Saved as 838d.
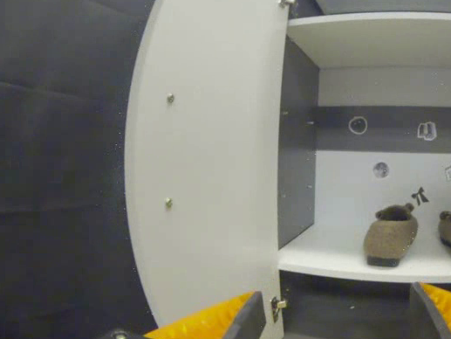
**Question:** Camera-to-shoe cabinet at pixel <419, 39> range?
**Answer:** ~14.9in

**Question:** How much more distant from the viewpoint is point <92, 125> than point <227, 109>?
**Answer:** ~23.1in

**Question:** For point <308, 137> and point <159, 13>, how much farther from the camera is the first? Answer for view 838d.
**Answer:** ~16.6in

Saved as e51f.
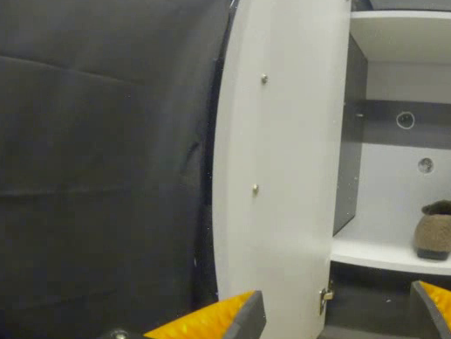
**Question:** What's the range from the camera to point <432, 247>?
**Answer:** ~12.8in

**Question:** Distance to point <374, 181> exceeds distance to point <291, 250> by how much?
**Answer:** ~13.0in

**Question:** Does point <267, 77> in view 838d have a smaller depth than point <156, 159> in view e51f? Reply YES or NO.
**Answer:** YES

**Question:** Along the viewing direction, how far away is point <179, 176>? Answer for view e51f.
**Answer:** ~42.7in

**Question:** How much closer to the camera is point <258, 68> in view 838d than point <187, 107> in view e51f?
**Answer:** 29.0in

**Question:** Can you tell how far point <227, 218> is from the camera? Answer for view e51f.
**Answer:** ~8.2in

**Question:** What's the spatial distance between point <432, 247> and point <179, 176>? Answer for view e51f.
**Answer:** ~35.8in

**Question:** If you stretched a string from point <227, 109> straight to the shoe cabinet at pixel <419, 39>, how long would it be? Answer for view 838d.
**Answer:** ~16.1in

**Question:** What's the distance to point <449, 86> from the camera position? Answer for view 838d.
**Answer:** ~18.7in

